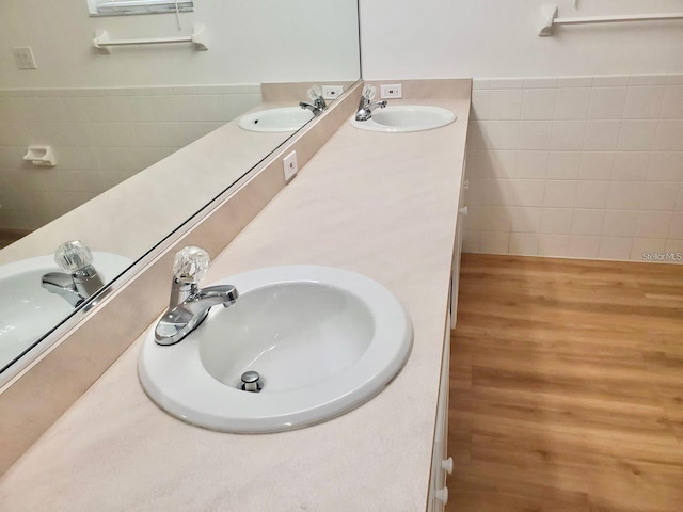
Operator: How long is the white sink rim at 279,408 please, in mm?
Robot: 392 mm
Operator: wondering how long the oval sink bowl at 287,351 is
Answer in mm.
Robot: 465 mm
Operator: What is the depth value of the white sink rim at 279,408, in mm?
Robot: 1040 mm
Operator: Tell me how far into the scene the chrome faucet at 190,297 sits, measured from the camera. Answer in mm.
Robot: 1190 mm
